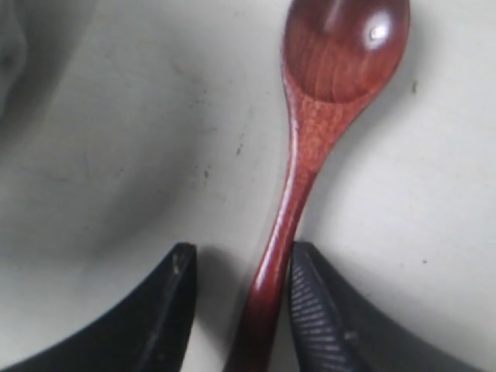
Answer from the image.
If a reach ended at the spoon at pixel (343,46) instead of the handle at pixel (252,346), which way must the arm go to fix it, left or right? Left.
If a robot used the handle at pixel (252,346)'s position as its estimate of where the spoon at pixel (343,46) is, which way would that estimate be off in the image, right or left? Left.
